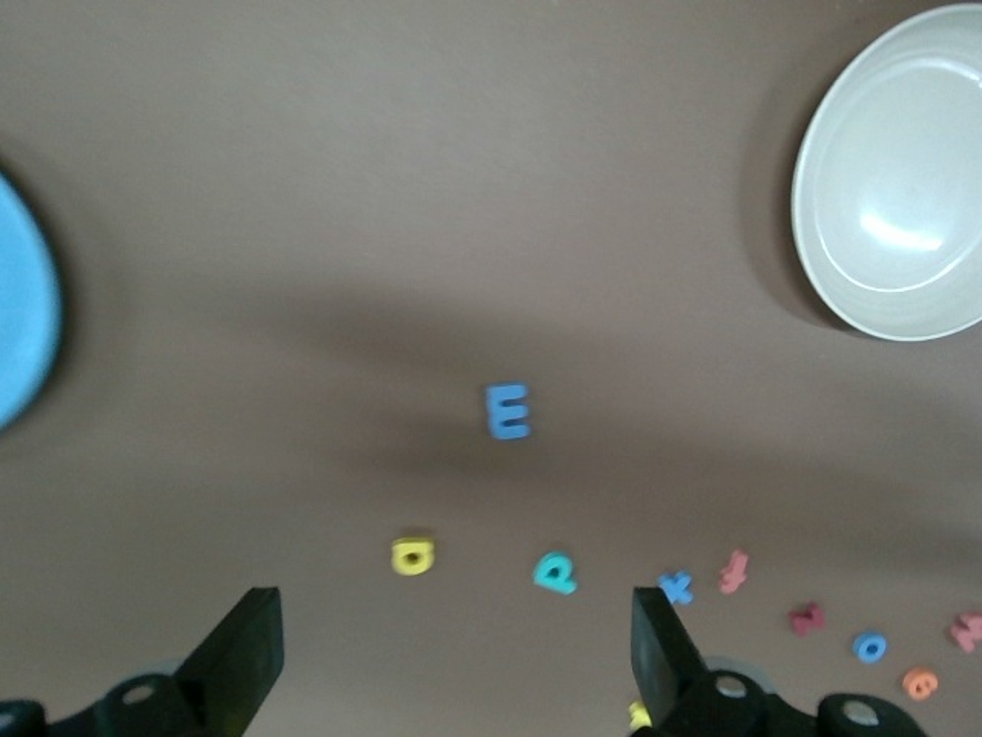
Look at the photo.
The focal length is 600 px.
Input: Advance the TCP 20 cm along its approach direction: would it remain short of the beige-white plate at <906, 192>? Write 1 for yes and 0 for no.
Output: 1
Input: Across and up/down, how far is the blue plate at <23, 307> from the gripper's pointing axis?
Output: 249 mm to the left, 85 mm up
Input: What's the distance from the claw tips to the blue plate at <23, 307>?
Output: 311 mm
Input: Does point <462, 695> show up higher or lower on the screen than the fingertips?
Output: lower
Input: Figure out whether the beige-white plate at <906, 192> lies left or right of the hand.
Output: right
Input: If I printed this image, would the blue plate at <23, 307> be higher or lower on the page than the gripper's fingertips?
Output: higher
